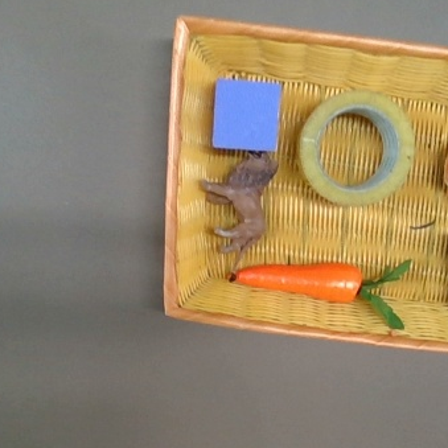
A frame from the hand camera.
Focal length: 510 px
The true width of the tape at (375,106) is 11cm.
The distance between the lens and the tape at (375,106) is 48cm.
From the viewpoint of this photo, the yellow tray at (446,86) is 49cm away.
